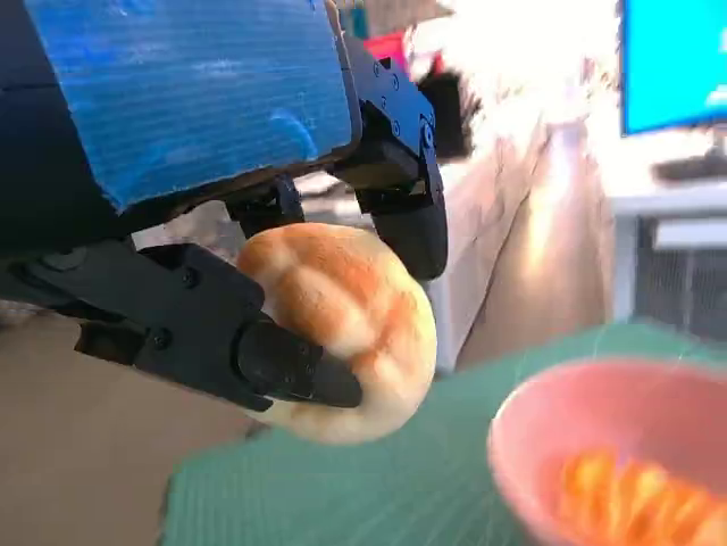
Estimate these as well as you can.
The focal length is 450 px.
Relative to the camera, is the spot at (x=409, y=449) farther off than the spot at (x=356, y=321)? True or false?
=> True.
How far into the scene is the spot at (x=621, y=251), counting from the camera? (Unit: millimetres)
=> 979
What's the distance to the spot at (x=529, y=461) from the camera position? (Unit: millimetres)
=> 309
How far away from the viewer does the spot at (x=273, y=249) sit? (Unit: millimetres)
=> 134
How far from the camera would you say the spot at (x=291, y=446) is? (Unit: millimetres)
=> 453
